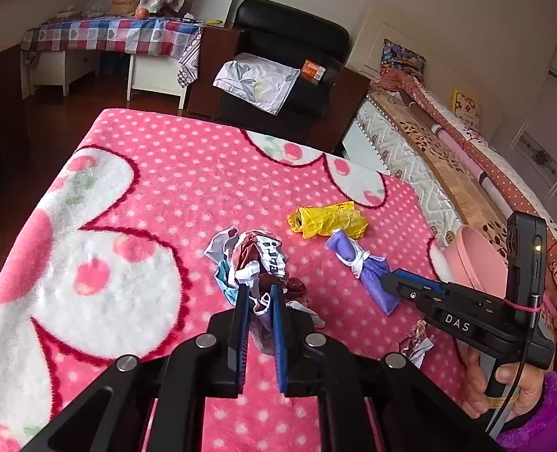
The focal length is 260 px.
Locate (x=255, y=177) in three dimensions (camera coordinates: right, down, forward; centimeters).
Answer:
(-2.7, -5.8, 30.0)

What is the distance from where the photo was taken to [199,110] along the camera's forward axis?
1307 millimetres

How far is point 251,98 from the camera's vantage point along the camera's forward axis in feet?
3.98

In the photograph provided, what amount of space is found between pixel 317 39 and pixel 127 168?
1.75 metres

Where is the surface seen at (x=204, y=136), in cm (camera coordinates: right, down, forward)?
(-9.5, -11.6, 31.1)

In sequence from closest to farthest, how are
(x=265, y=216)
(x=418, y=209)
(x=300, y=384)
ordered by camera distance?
(x=300, y=384) → (x=265, y=216) → (x=418, y=209)

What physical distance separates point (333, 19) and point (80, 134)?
183.9 cm

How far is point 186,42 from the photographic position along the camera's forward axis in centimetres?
102.1

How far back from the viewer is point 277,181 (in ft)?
1.01

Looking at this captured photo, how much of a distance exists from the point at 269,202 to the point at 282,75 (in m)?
1.19

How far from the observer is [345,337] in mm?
202

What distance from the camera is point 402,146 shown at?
93.2 centimetres

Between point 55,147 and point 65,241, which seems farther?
point 55,147

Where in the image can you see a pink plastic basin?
(472,257)

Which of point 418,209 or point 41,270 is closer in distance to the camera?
point 41,270

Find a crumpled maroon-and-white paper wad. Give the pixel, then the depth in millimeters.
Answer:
(259, 261), 136 millimeters

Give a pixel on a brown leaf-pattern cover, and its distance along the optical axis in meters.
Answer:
[464, 178], 0.716 meters

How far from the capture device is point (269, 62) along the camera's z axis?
1.28m

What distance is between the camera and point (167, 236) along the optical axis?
0.670ft

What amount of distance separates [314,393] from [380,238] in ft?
0.92
